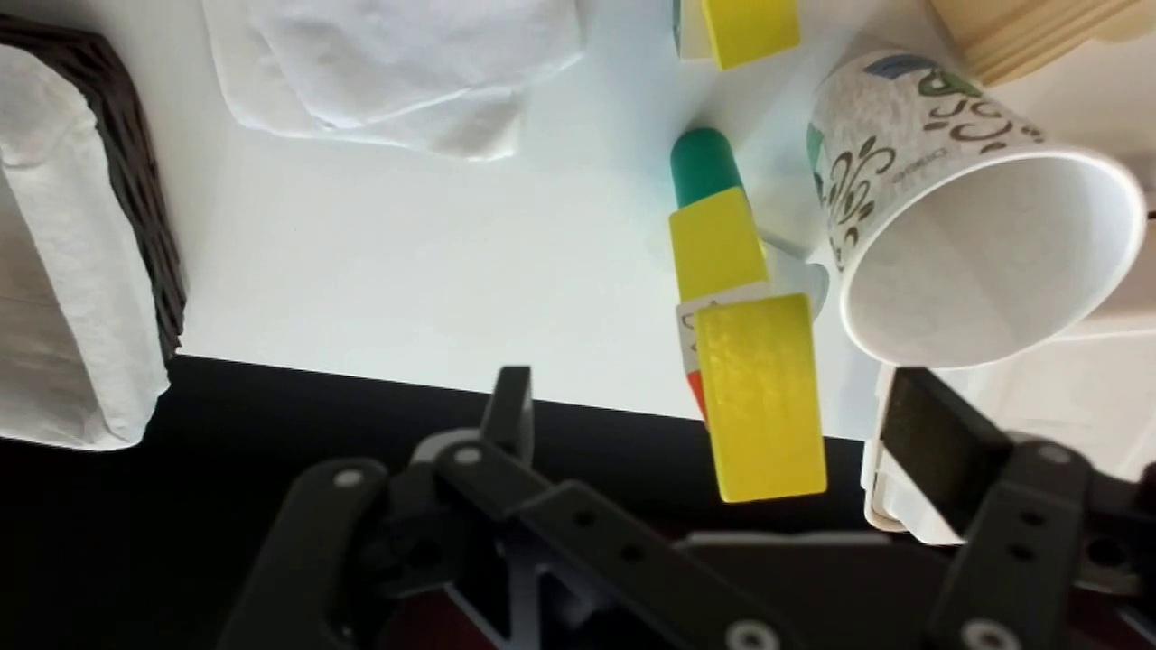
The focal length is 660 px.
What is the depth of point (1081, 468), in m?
0.11
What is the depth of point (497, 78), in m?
0.28
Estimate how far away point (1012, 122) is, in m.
0.20
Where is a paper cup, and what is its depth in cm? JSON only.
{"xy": [984, 253], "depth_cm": 25.7}
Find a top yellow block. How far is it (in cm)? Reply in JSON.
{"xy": [763, 402], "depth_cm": 17.8}
